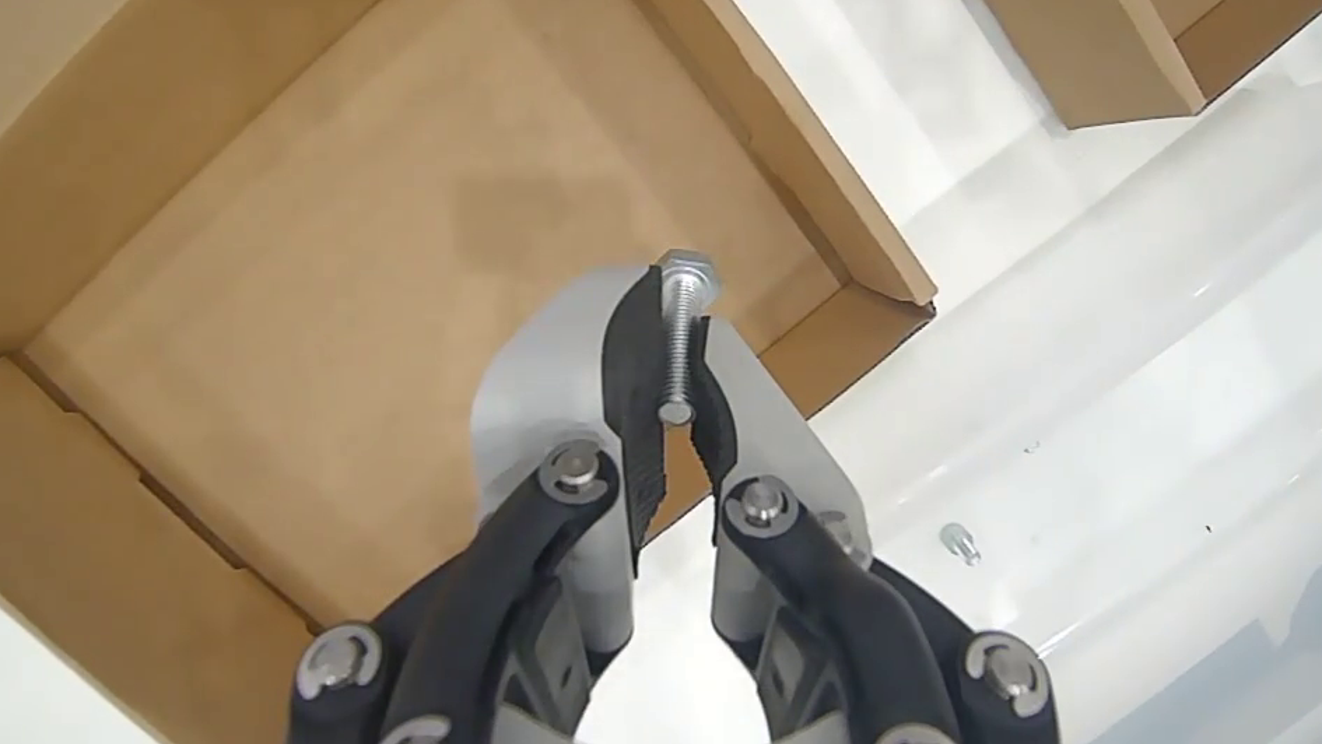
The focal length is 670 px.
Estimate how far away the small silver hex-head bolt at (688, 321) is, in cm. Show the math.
True size ≈ 3.6 cm
Edge pixels: (687, 424), (689, 251)
Size in pixels = sqrt((689 - 687)^2 + (424 - 251)^2) = 173 px
Depth = focal length * true size / size in pixels = 670 * 3.6 / 173 = 13.9 cm
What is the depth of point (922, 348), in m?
0.294
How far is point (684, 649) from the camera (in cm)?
31.7
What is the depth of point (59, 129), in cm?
20.5
